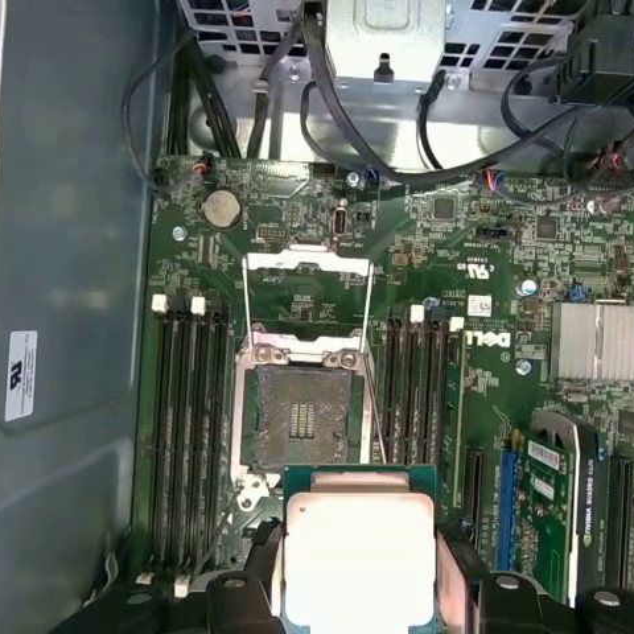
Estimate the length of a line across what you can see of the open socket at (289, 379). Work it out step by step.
Real size ~ 7.5 cm
Edges: (236, 376), (373, 384)
Apparent size = sqrt((373 - 236)**2 + (384 - 376)**2) = 137 px
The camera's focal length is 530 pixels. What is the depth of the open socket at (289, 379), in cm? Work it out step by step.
Distance = focal length * real size / apparent size = 530 * 7.5 / 137 = 29.0 cm
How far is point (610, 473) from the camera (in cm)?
28.8
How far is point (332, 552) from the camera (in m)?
0.148
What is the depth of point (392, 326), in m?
0.285
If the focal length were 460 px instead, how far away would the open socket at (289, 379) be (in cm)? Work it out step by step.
Distance = focal length * real size / apparent size = 460 * 7.5 / 137 = 25.2 cm
